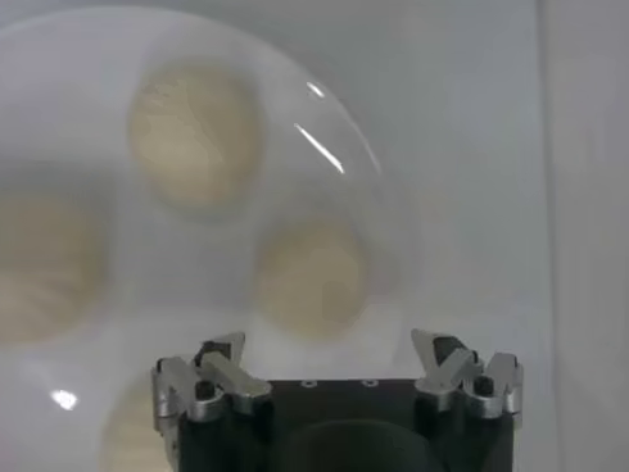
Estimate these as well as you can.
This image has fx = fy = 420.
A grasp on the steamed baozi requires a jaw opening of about 8.1cm.
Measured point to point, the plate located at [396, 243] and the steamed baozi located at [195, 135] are 16.4cm apart.
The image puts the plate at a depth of 32.4cm.
